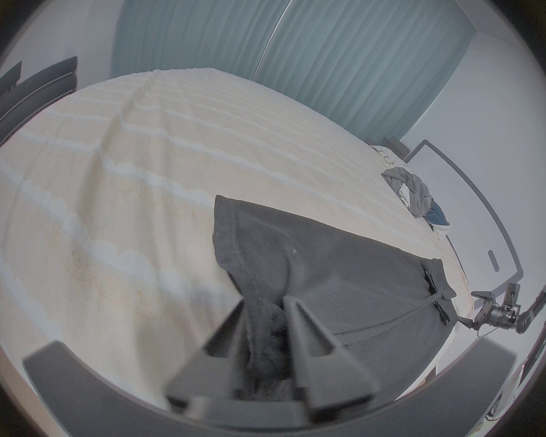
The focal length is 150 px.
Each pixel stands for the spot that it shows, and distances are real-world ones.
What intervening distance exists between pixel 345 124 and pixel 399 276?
5.400 ft

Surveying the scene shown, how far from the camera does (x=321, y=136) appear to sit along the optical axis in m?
0.46

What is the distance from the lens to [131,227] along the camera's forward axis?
0.266 feet

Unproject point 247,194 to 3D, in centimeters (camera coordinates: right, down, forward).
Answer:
(-2.6, -2.5, 15.2)

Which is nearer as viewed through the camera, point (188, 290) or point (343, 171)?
point (188, 290)

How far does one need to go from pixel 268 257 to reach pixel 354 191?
0.26 m

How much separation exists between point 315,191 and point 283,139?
146 millimetres

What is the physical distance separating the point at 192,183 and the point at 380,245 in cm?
27.2

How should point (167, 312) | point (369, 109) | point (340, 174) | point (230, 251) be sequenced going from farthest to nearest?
point (369, 109) → point (340, 174) → point (230, 251) → point (167, 312)

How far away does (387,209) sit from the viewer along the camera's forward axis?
0.34 m

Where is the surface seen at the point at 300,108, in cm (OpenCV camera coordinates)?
(15.7, -61.4, 74.3)

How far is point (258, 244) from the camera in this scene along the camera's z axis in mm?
120

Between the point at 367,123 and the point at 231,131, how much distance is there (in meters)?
1.73

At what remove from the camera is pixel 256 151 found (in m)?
0.21

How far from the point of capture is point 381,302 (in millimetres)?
146

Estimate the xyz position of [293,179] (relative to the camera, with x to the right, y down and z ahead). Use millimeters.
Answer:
(29, -54, 211)

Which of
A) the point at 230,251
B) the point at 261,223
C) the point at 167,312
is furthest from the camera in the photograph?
the point at 261,223

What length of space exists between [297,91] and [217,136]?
1.41m

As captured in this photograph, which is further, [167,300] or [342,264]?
[342,264]

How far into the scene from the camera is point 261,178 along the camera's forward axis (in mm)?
178

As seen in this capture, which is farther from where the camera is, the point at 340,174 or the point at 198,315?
the point at 340,174

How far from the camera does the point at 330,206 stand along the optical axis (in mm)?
211

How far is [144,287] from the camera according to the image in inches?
2.63
